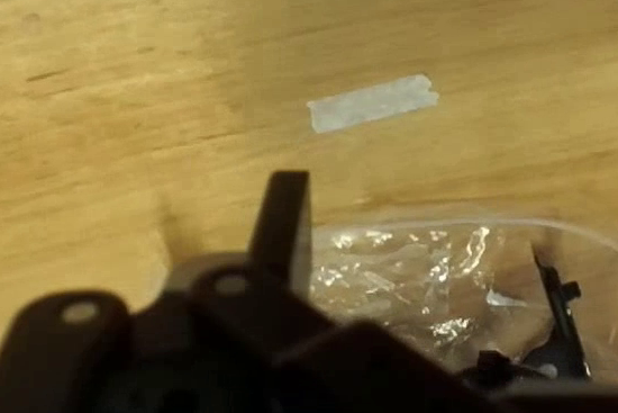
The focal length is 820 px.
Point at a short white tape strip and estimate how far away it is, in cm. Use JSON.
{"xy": [374, 102], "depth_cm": 26.4}
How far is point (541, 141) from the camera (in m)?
0.28
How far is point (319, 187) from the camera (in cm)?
28.2
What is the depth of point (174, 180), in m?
0.27
